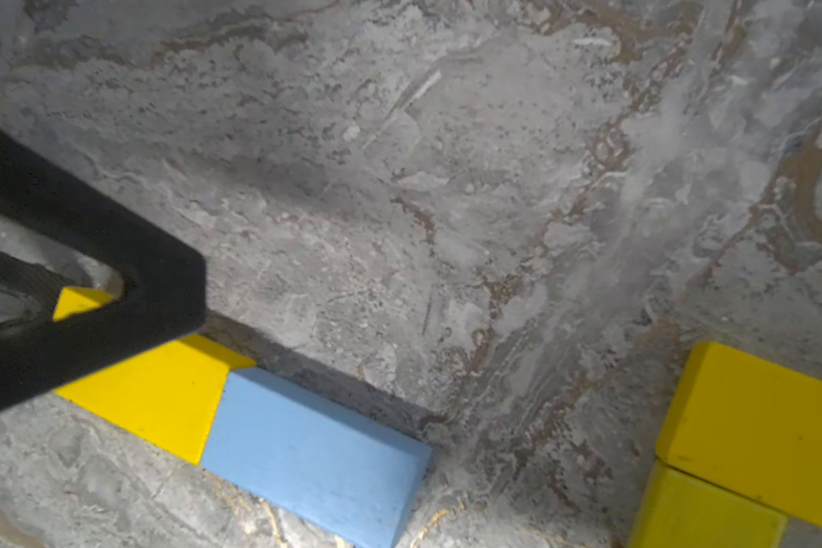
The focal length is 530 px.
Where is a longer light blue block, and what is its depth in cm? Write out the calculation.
Pixel: (302, 451)
Endpoints: (216, 416), (410, 504)
Size in pixels = sqrt((410 - 216)^2 + (504 - 416)^2) = 213 px
Real size: about 6.0 cm
Depth = focal length * real size / size in pixels = 530 * 6.0 / 213 = 14.9 cm
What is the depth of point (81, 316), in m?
0.087
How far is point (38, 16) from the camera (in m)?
0.181
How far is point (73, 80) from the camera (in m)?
0.179
